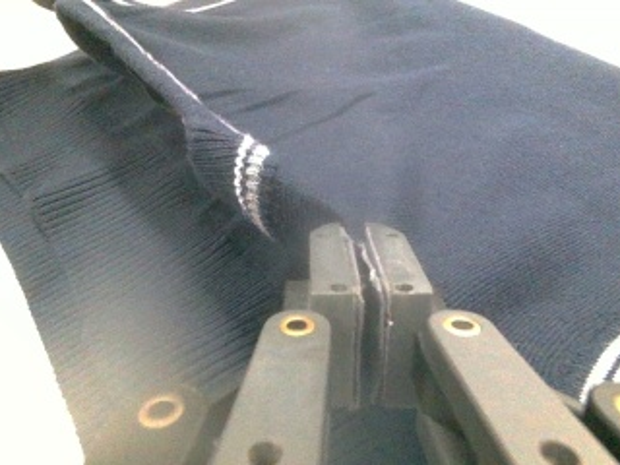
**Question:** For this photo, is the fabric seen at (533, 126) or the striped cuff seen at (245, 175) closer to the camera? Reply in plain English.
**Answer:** The fabric seen at (533, 126) and the striped cuff seen at (245, 175) differ in depth, and the closer of them is the striped cuff.

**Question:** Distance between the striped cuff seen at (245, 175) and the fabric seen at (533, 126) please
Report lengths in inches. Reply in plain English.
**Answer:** Taking depth into account, the striped cuff seen at (245, 175) and the fabric seen at (533, 126) are 6.3 in apart.

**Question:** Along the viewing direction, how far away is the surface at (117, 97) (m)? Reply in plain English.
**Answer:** From the viewpoint of this photo, the surface at (117, 97) is 0.283 m away.

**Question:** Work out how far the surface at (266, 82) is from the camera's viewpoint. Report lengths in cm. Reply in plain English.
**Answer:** Along the camera's viewing axis, the surface at (266, 82) is 26.2 cm out.

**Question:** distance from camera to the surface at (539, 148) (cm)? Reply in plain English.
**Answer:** The z-distance from the camera to the surface at (539, 148) is 20.4 cm.

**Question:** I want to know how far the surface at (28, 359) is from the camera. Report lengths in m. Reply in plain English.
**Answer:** From the viewpoint of this photo, the surface at (28, 359) is 0.167 m away.

